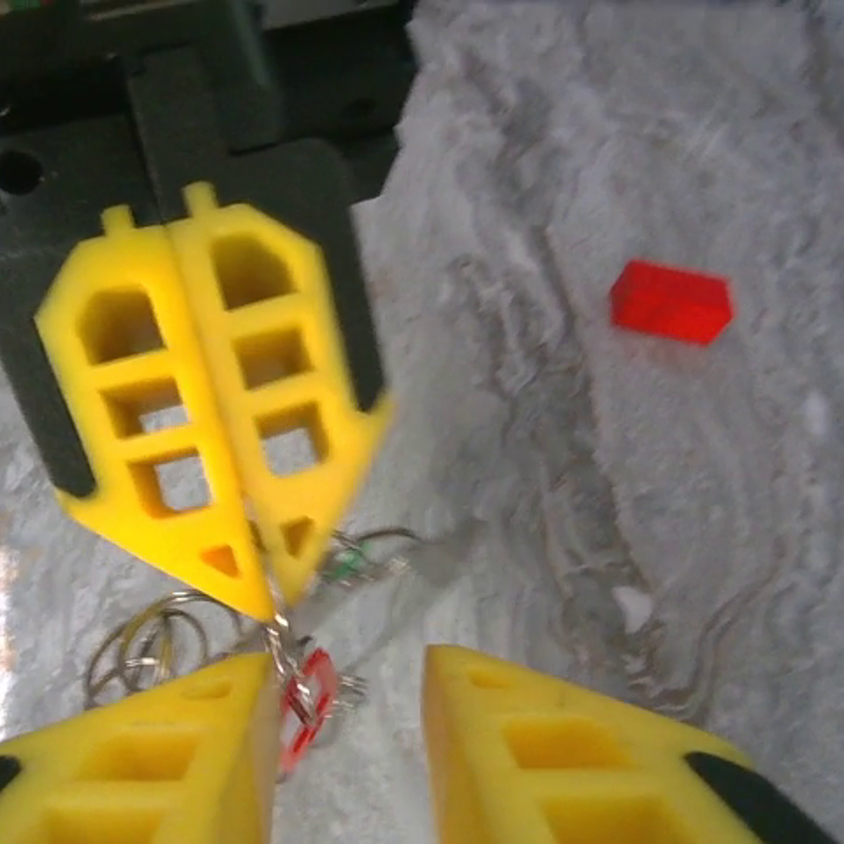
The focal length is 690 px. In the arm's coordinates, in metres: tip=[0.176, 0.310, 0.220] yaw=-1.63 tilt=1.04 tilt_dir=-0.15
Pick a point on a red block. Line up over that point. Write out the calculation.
Red block: pixel (662, 299)
Spot straight below the gripper: (279, 809)
Error right in the image ≈ 0.204 m
Error up in the image ≈ 0.245 m
Image right, in the arm's axes = (cos(yaw), sin(yaw)) = (cos(-1.63), sin(-1.63)) = (-0.059, -0.998)
Image up, in the arm's axes = (-sin(yaw), cos(yaw)) = (0.998, -0.059)
Move = error right * image right + error up * image up = 0.204 * (-0.059, -0.998) + 0.245 * (0.998, -0.059) = (0.232, -0.218) m
New position = tip + move = (0.176, 0.310) + (0.232, -0.218) = (0.408, 0.092) m
Length of the move = sqrt(0.232^2 + (-0.218)^2) = 0.318 m
Already lined up (within 0.02 m)? 0.318 >= 0.02, so no
